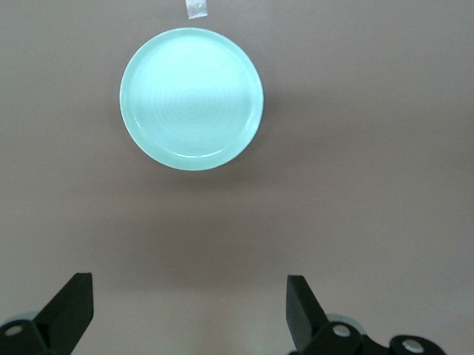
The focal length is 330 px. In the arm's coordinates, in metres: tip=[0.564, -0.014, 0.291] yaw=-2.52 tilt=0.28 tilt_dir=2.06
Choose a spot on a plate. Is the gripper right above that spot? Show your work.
Plate: at (192, 91)
Going straight down, the gripper lands at: (210, 124)
Error right in the picture ≈ -0.023 m
Error up in the picture ≈ 0.046 m
Picture right, in the arm's axes = (cos(yaw), sin(yaw)) = (cos(-2.52), sin(-2.52)) = (-0.813, -0.582)
Picture up, in the arm's axes = (-sin(yaw), cos(yaw)) = (0.582, -0.813)
Move = error right × picture right + error up × picture up = -0.023 × (-0.813, -0.582) + 0.046 × (0.582, -0.813) = (0.045, -0.024) m
New position = tip + move = (0.564, -0.014) + (0.045, -0.024) = (0.609, -0.038) m
Length of the move = √(0.045² + (-0.024)²) = 0.051 m
Lined up (within 0.02 m)? 0.051 ≥ 0.02, so no
